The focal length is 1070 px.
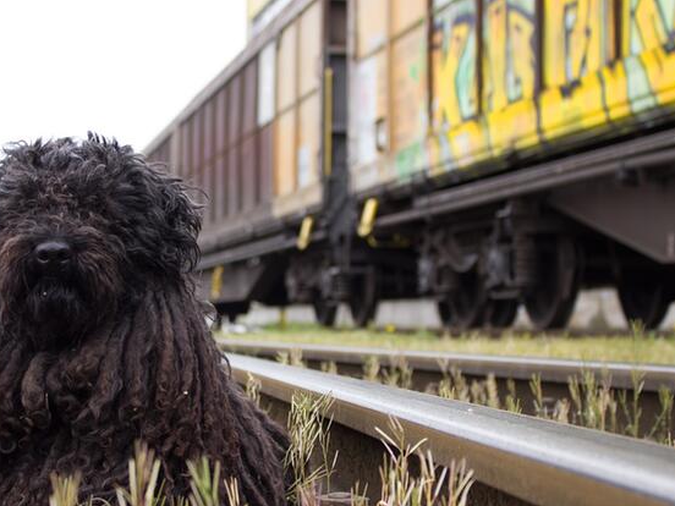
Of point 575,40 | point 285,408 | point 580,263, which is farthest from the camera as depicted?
point 580,263

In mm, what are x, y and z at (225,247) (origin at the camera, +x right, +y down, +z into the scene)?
(-2143, -106, 20398)

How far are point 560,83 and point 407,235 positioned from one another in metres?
4.47

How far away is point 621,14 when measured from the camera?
7.93 m

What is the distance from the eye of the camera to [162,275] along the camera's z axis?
2527mm

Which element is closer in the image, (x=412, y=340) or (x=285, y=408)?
(x=285, y=408)

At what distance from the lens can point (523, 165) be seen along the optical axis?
980cm

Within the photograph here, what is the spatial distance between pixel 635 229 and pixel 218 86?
13.1 meters

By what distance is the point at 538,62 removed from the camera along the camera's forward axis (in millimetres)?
8895

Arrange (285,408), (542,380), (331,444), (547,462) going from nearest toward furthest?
(547,462) < (331,444) < (285,408) < (542,380)

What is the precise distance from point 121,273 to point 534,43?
711cm

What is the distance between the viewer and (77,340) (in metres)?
2.38

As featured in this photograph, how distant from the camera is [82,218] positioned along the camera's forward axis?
2.39 metres

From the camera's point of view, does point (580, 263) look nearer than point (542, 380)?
No

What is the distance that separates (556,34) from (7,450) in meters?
7.29

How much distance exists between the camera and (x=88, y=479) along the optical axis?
2.23 metres

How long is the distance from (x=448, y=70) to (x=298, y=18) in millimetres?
5081

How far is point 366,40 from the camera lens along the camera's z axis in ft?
42.5

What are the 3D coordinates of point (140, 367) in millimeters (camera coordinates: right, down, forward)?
(-427, 247, 2289)

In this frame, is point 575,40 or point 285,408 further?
point 575,40

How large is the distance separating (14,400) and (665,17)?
6.25m

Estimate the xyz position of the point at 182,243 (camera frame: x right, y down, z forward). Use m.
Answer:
(-0.37, -0.02, 2.54)

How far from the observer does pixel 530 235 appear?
9790mm
